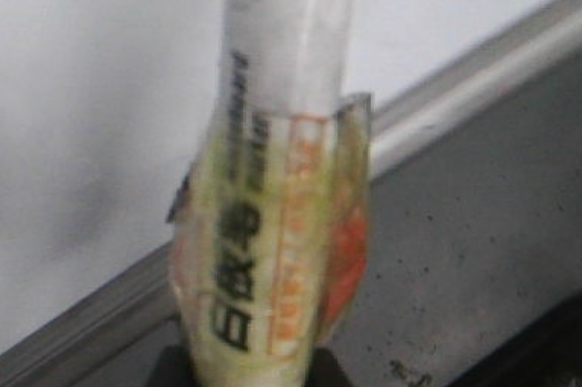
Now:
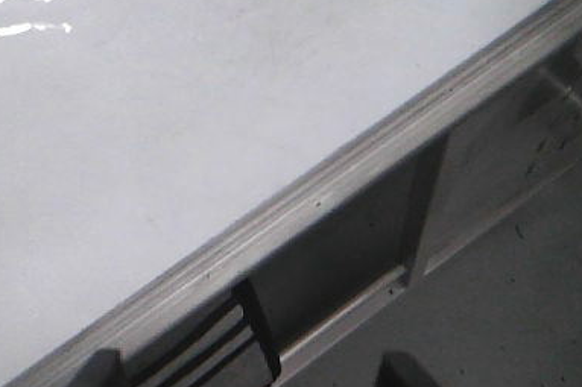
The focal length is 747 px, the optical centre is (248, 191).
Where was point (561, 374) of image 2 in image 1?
[558, 202]
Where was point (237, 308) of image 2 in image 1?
hidden
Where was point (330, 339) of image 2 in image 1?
hidden
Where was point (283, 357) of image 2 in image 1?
hidden
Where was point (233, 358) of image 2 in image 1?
hidden
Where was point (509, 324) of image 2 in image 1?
[512, 150]
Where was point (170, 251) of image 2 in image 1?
hidden
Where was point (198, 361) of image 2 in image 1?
hidden
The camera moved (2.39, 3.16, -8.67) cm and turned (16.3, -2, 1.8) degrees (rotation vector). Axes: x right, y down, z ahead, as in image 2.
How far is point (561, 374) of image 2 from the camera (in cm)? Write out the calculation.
Match in image 1: (558, 202)
Lens distortion: small
Corrected for the turn = (558, 202) rotated by (-16.3, 2, -1.8) degrees = (608, 412)
Shift in x = 608 - 561 = 47 px
Pixels from centre = 608 - 248 = 360 px
Depth = (focal length · move right - pixels from centre · move ahead) / shift = (747 · 2.39 - 360 · (-8.67)) / 47 = (1785.33 - (-3121.2)) / 47 = 4906.53 / 47 = 104.4 cm
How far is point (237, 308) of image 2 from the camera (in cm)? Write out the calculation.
Match in image 1: hidden, so can't triangulate
Depth ≈ 42.5 cm
